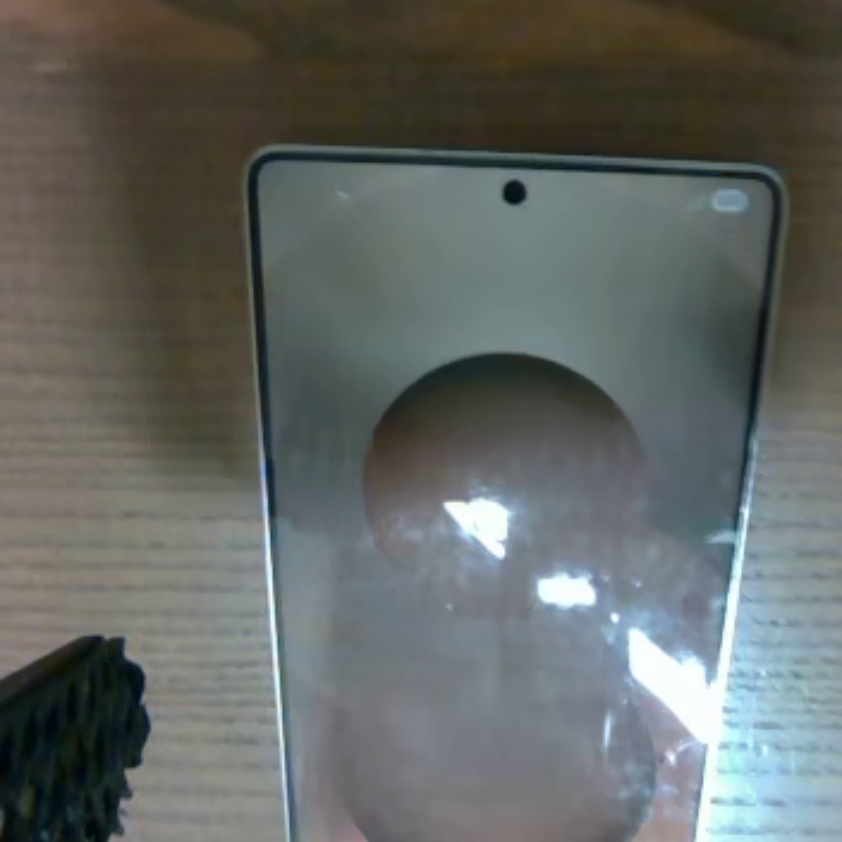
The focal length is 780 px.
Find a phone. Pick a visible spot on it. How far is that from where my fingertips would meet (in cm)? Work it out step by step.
Where the fingertips would meet: pixel (524, 687), depth ~ 9.5 cm
Phone: pixel (517, 300), depth ~ 11.8 cm
Ahead = object depth - fingertip depth = 11.8 - 9.5 = 2.3 cm
Right of the fingertips ~ -0.1 cm
Down from the fingertips ~ -5.1 cm
Distance = sqrt(ahead**2 + right**2 + down**2) = sqrt(2.3**2 + (-0.1)**2 + (-5.1)**2) = 5.6 cm
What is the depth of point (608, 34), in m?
0.113
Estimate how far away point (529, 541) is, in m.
0.135
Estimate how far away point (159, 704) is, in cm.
14.3
